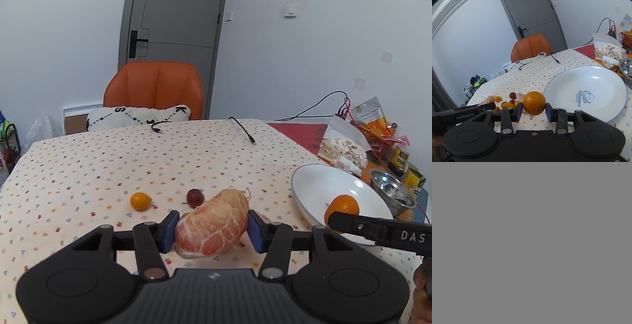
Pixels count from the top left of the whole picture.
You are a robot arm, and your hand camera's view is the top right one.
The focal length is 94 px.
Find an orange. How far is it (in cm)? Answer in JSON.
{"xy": [534, 105], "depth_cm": 12.0}
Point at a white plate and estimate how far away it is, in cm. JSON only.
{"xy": [607, 77], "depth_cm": 19.7}
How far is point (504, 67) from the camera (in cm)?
180.5
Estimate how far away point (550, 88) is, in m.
0.247
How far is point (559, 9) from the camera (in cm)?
118.2
